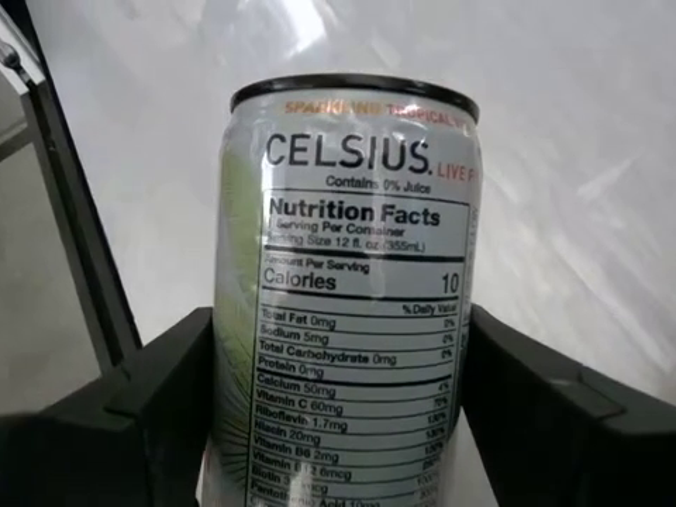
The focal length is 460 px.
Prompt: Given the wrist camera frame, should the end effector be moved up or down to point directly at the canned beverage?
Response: Up.

